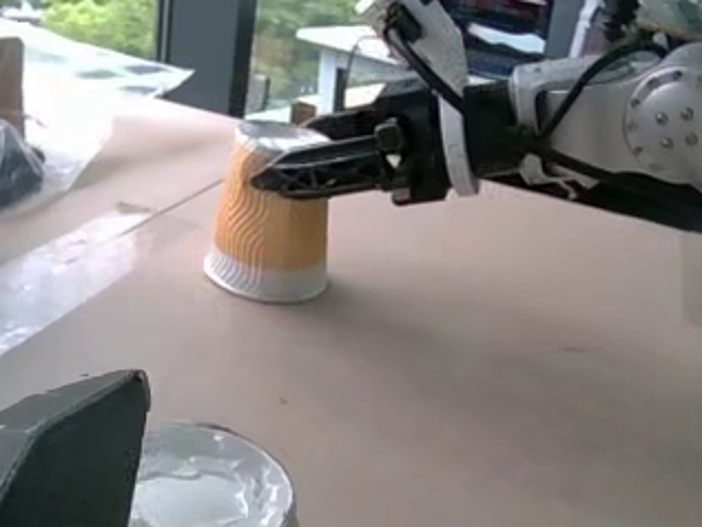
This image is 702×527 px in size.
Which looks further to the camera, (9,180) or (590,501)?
(9,180)

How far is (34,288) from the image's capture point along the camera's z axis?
1.531ft

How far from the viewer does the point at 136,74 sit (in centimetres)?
72.0

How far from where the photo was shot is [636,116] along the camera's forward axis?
0.404m

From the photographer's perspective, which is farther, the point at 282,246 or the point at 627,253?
the point at 627,253

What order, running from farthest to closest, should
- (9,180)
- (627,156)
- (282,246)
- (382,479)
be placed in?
(9,180) → (282,246) → (627,156) → (382,479)

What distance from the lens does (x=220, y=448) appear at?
21.6 centimetres

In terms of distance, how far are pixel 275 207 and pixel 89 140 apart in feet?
0.779

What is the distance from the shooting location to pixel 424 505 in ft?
1.120

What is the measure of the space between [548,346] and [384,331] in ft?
0.309

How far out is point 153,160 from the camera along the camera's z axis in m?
0.688

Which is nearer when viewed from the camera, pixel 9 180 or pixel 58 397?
pixel 58 397

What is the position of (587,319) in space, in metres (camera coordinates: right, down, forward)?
(0.145, 0.035, 0.535)

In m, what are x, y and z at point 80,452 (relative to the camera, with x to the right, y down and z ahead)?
(-0.025, 0.018, 0.082)

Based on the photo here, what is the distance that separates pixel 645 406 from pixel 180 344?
0.237 metres

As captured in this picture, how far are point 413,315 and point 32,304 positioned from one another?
20.4 centimetres

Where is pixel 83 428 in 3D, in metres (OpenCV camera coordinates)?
(-0.025, 0.016, 0.083)

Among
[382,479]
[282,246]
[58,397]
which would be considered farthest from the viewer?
[282,246]

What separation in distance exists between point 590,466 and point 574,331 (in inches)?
5.57

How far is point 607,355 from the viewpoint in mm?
492

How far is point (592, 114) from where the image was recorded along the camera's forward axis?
418 millimetres

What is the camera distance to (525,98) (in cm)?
42.8

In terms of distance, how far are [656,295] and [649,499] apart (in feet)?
0.820
